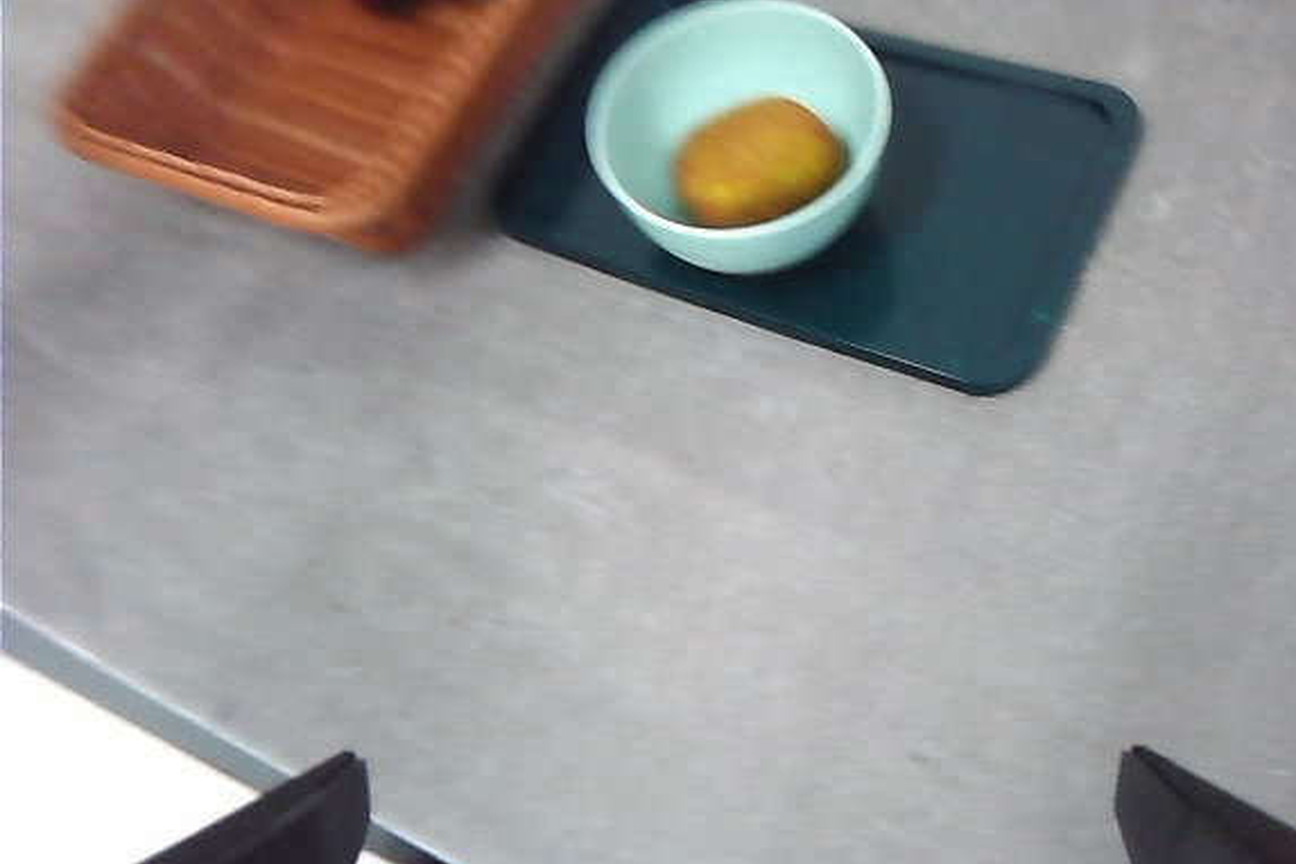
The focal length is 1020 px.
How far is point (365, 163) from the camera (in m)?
0.49
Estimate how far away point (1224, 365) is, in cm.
40.5
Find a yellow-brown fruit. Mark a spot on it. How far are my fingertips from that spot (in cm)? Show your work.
Where the fingertips would meet: pixel (750, 782), depth ≈ 12.3 cm
Yellow-brown fruit: pixel (758, 163), depth ≈ 41.0 cm
Forward = object depth - fingertip depth = 41.0 - 12.3 = 28.7 cm
Right of the fingertips ≈ 0.6 cm
Down from the fingertips ≈ -18.0 cm
Straight-line distance = √(forward² + right² + down²) = √(28.7² + 0.6² + (-18.0)²) = 33.9 cm
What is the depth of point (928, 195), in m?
0.45
